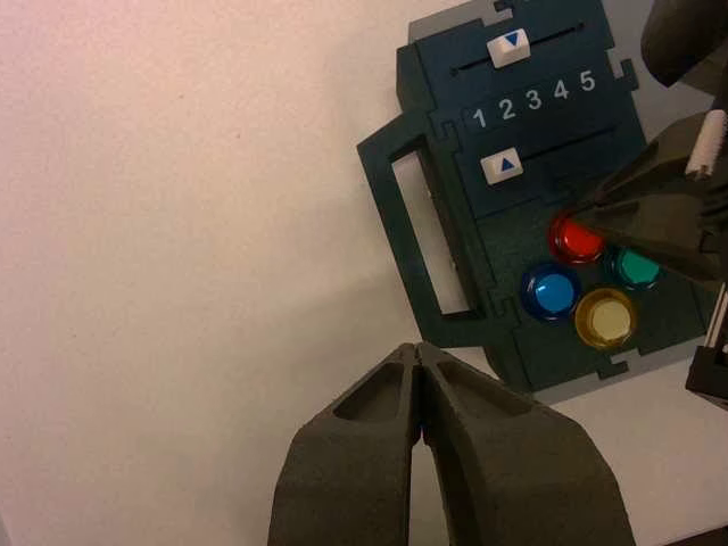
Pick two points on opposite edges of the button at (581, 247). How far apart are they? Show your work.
True span ≈ 2.9 cm
Opposite edges: (550, 231), (599, 257)
Apparent span = √((599 − 550)² + (257 − 231)²) = 55 px
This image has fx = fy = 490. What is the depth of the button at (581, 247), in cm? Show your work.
Depth = focal length × true span ÷ apparent span = 490 × 2.9 ÷ 55 = 25.8 cm
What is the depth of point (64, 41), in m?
0.34
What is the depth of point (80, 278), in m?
0.35
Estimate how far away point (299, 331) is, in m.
0.35
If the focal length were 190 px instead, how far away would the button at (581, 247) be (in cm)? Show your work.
Depth = focal length × true span ÷ apparent span = 190 × 2.9 ÷ 55 = 10.0 cm
